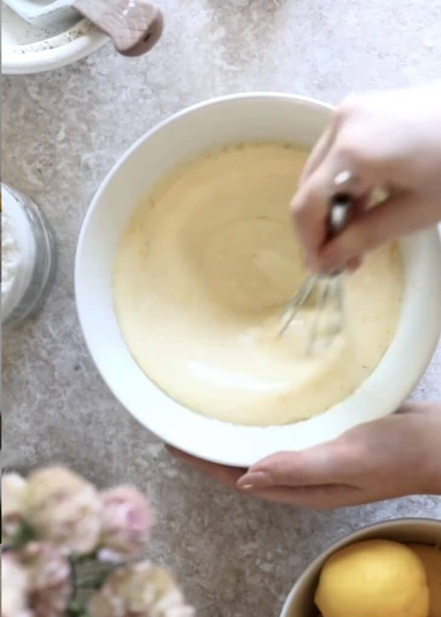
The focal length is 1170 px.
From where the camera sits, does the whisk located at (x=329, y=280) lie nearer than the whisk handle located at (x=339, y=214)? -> no
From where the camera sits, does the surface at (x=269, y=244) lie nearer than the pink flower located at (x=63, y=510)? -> no
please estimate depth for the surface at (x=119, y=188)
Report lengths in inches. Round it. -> approximately 34in
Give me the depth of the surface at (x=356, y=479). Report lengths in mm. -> approximately 853mm
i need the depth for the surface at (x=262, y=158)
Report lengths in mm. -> approximately 906mm
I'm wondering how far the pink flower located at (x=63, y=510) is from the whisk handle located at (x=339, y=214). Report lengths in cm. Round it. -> approximately 29cm
